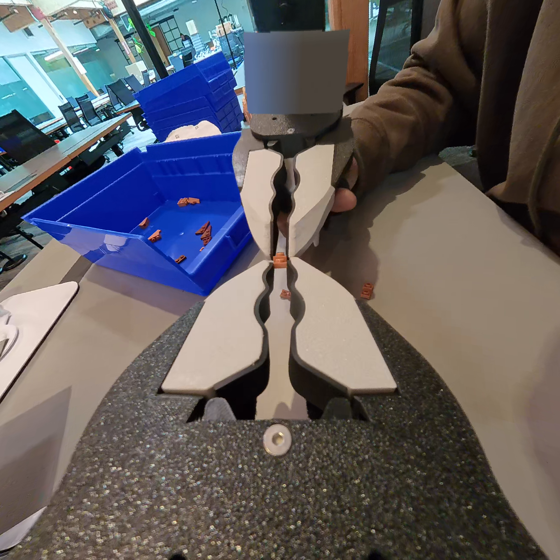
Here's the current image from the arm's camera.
Operator: Which one's further back, the spot at pixel (2, 284) or the spot at pixel (411, 370)?
Robot: The farther one is the spot at pixel (2, 284).
Operator: Give me the depth of the spot at pixel (188, 247). Measure in inches.
Robot: Its depth is about 13.8 in.
Operator: how far between the spot at pixel (19, 256) and the spot at pixel (188, 247)
Measure in inches.
Robot: It's about 140.7 in.
Operator: Compare the spot at pixel (70, 57) with the spot at pixel (415, 124): which one is closer to the camera?
Robot: The spot at pixel (415, 124) is the nearer one.
Operator: What is the direct line distance between the spot at pixel (105, 222) and the spot at pixel (415, 124) in inches?
Robot: roughly 19.1 in
Operator: Please determine how far apart the spot at pixel (411, 370) and the spot at pixel (2, 284) are. Measure in inches.
Robot: Estimated: 141.0 in.
